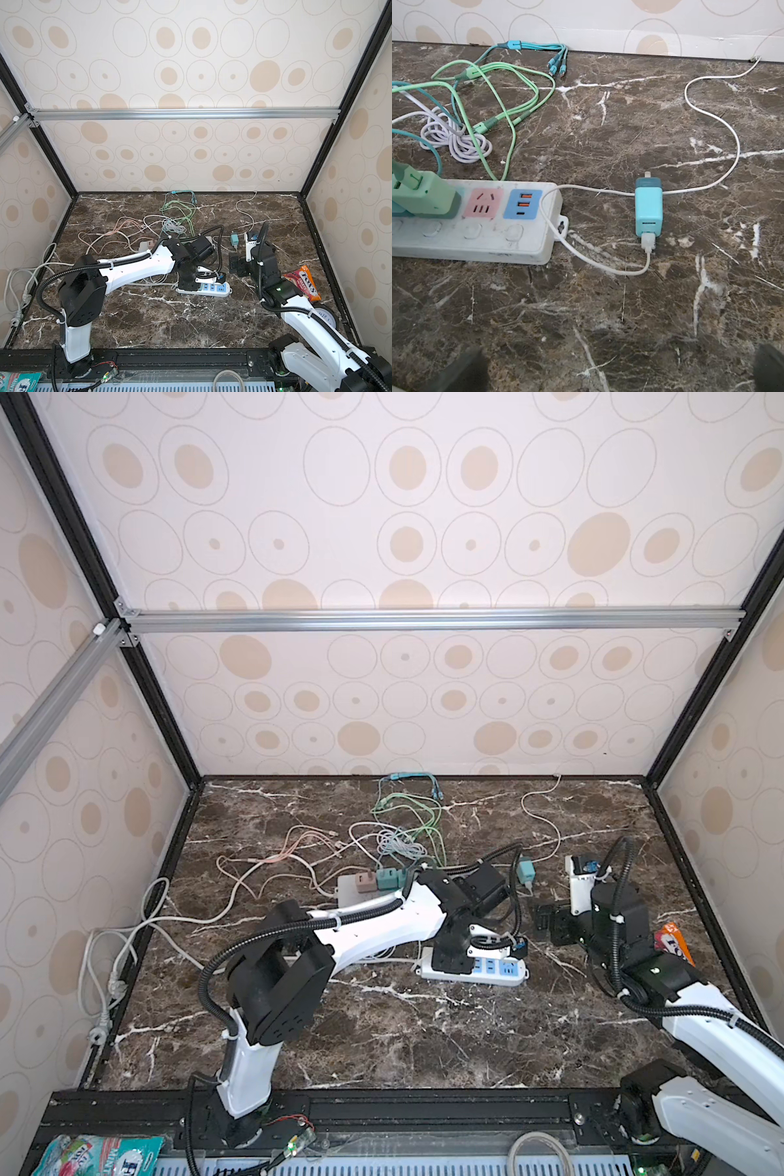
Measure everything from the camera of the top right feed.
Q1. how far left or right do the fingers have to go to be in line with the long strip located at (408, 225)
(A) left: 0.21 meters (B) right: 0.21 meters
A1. A

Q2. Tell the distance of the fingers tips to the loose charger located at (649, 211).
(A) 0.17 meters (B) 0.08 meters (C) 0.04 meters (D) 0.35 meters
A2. A

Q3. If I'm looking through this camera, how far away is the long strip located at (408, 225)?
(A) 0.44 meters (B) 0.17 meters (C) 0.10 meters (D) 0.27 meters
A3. D

